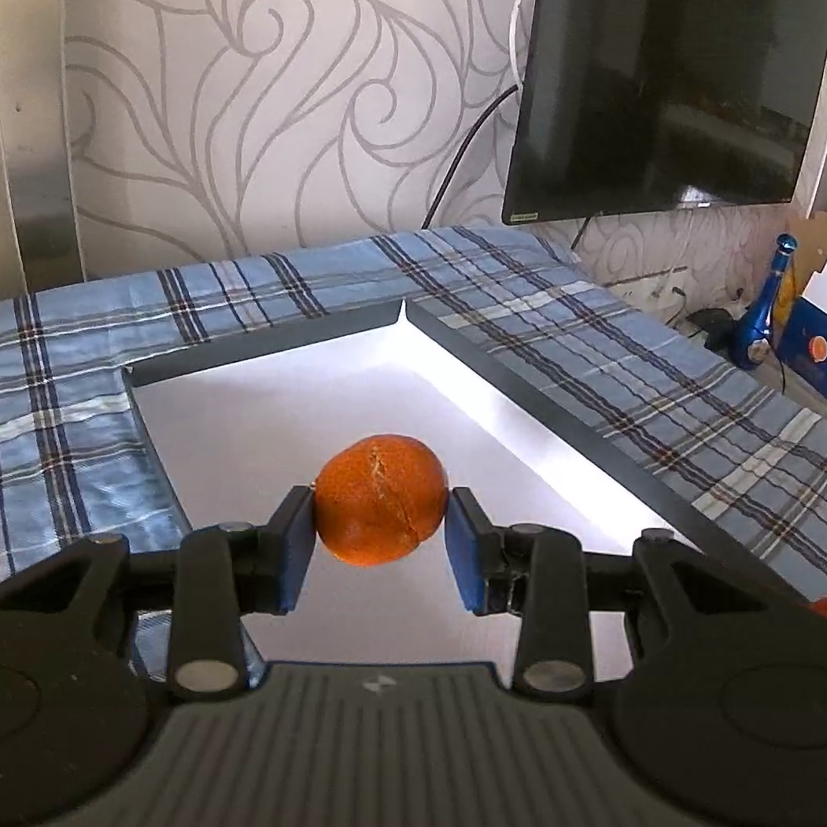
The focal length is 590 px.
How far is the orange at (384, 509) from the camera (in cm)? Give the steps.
Physical size: about 3.1 cm
Opposite edges: (352, 445), (407, 554)
Apparent size = sqrt((407 - 352)^2 + (554 - 445)^2) = 122 px
Distance = focal length * physical size / apparent size = 590 * 3.1 / 122 = 15.0 cm
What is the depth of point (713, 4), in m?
0.624
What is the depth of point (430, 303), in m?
0.438
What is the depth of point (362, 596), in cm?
22.3
